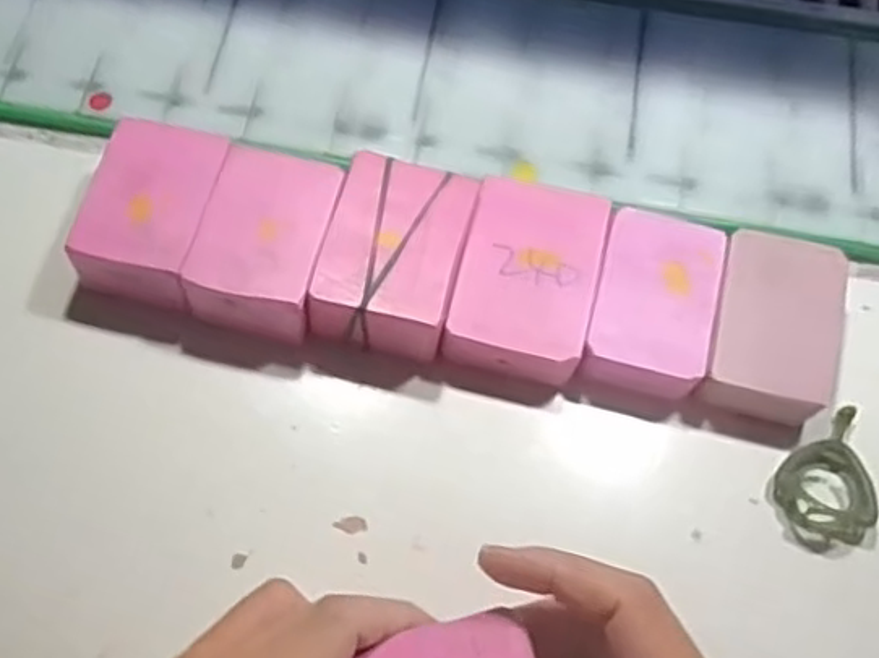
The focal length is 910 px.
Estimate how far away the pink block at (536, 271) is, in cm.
36.8
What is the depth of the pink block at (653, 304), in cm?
36.4
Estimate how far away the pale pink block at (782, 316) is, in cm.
35.9
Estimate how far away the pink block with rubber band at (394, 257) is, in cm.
36.8
